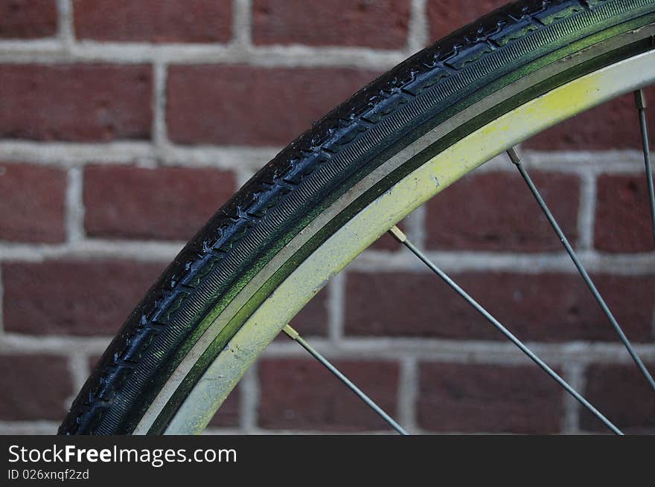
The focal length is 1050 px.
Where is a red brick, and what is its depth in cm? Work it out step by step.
Location: (254, 101)
Opposite edges: (167, 111), (374, 76)
Size in the image = √((374 - 167)² + (111 - 76)²) = 210 px
Actual size ≈ 12.1 cm
Depth = focal length · actual size / size in the image = 1050 · 12.1 / 210 = 60.5 cm
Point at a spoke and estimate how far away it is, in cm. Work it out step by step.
Location: (501, 326)
Opposite edges: (391, 228), (621, 433)
Size in the image = √((621 - 391)² + (433 - 228)²) = 308 px
Actual size ≈ 13.2 cm
Depth = focal length · actual size / size in the image = 1050 · 13.2 / 308 = 45.0 cm
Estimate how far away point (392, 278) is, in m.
0.623
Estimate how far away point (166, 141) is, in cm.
60.7
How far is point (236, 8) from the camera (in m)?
0.595
